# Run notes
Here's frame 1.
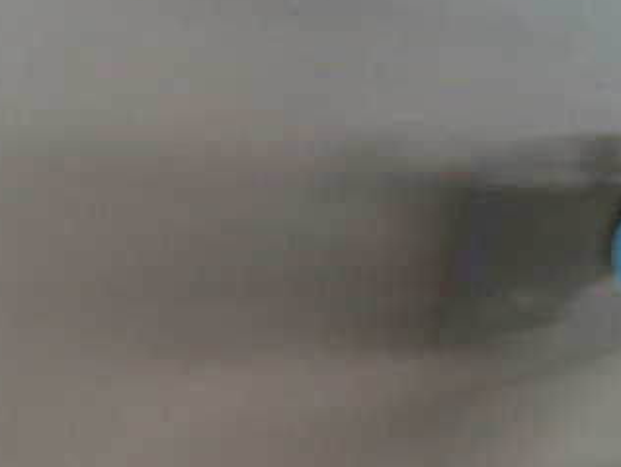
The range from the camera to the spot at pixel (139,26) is 0.40m.
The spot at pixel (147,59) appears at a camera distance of 0.41m.
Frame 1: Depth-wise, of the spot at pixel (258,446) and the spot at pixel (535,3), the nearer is the spot at pixel (535,3).
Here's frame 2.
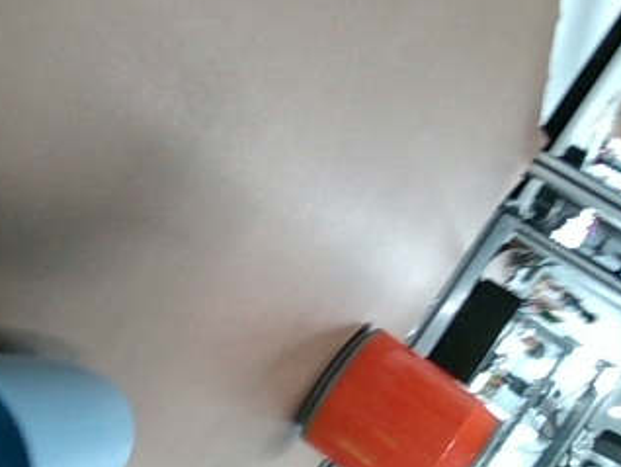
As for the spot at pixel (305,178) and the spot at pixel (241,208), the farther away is the spot at pixel (305,178).
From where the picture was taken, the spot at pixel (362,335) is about 1.00m away.
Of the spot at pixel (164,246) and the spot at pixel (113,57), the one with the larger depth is the spot at pixel (164,246).
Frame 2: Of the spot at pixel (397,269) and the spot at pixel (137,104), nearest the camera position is the spot at pixel (137,104).
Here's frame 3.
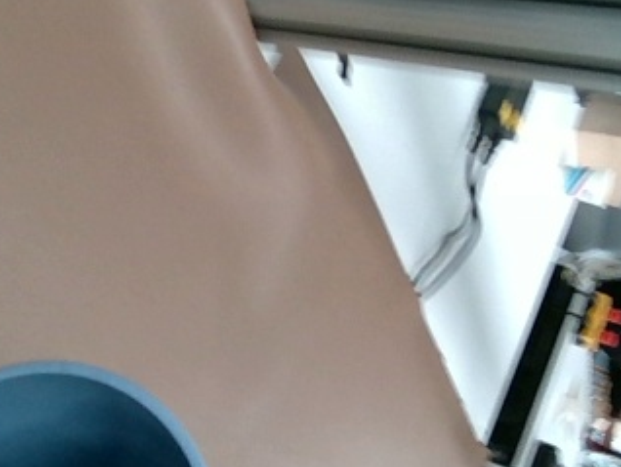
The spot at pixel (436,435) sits 1.12m from the camera.
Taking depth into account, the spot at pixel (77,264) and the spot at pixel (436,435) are 0.84m apart.
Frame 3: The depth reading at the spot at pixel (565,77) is 0.40m.
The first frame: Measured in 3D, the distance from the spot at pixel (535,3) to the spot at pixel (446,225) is 0.15m.
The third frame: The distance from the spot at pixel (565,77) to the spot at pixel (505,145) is 0.67m.
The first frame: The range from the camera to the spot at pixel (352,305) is 0.52m.
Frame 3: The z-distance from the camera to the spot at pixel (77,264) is 0.39m.
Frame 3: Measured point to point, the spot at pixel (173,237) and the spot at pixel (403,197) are 0.37m apart.
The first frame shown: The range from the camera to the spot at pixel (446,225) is 0.52m.
